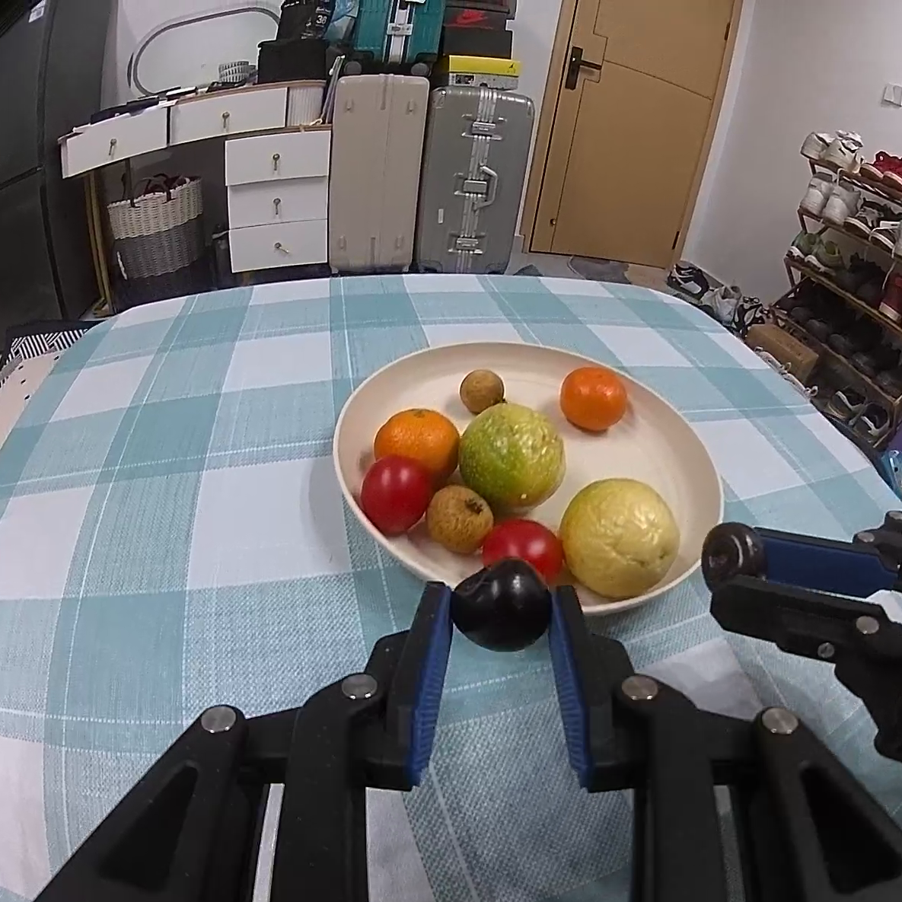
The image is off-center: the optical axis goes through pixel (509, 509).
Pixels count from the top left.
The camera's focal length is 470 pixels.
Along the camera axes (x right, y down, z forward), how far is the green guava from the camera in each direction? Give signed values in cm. (0.5, -1.0, 21.0)
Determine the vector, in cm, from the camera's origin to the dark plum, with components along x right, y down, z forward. (0.1, 3.3, 10.9)
